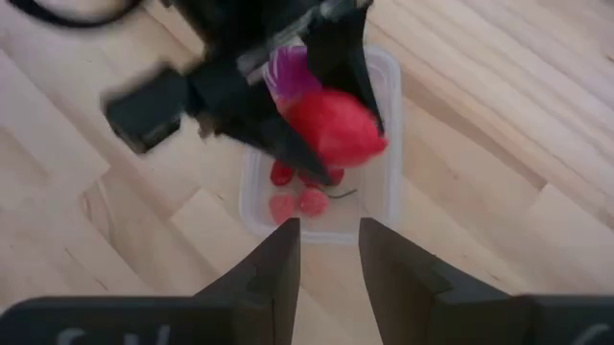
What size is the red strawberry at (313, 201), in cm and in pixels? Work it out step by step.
Physical size ≈ 2.5 cm
Edges: (304, 213), (321, 191)
Size in the image = sqrt((321 - 304)^2 + (213 - 191)^2) = 28 px
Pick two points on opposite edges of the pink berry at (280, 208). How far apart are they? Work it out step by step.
Physical size ≈ 2.2 cm
Edges: (270, 208), (294, 208)
Size in the image = 294 - 270 = 24 px
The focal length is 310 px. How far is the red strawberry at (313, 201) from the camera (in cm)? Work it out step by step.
Depth = focal length * physical size / size in the image = 310 * 2.5 / 28 = 27.7 cm
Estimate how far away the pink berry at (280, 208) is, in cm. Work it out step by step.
Depth = focal length * physical size / size in the image = 310 * 2.2 / 24 = 28.4 cm
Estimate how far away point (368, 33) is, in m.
0.343
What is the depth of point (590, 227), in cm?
29.1
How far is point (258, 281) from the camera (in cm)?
6.3
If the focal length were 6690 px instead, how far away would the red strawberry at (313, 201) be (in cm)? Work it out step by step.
Depth = focal length * physical size / size in the image = 6690 * 2.5 / 28 = 597.3 cm
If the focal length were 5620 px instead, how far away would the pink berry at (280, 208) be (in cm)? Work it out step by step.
Depth = focal length * physical size / size in the image = 5620 * 2.2 / 24 = 515.2 cm
